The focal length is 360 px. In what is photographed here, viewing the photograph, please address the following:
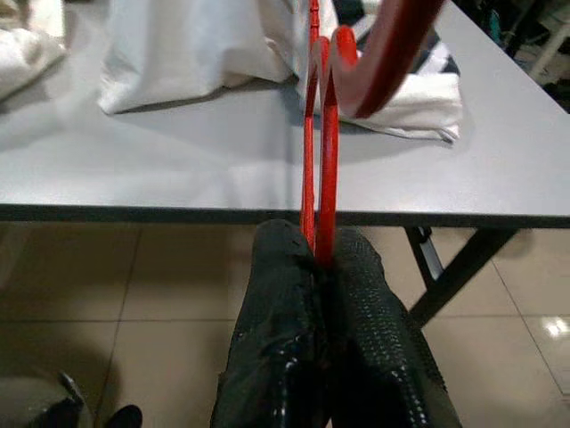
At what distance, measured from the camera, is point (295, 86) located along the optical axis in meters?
0.335

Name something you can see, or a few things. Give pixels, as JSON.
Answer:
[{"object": "red wires", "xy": [319, 133]}]

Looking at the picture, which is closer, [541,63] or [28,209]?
[28,209]

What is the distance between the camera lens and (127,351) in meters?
0.854

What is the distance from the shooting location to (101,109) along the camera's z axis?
0.280 metres

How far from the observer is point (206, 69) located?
0.289m

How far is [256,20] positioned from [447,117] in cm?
18.2

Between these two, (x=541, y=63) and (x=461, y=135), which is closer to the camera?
(x=461, y=135)

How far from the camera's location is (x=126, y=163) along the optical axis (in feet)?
0.819

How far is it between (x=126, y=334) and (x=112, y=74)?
0.759m

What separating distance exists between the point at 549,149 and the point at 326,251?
36.1 centimetres

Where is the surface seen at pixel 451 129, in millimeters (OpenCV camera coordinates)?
(150, -75, 324)

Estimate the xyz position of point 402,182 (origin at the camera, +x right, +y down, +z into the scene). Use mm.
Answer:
(92, -24, 284)

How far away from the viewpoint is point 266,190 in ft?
0.841

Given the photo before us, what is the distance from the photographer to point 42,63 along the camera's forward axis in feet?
1.006

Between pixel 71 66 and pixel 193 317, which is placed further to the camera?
pixel 193 317

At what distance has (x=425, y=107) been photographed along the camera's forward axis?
11.91 inches

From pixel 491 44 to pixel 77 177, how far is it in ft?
1.751
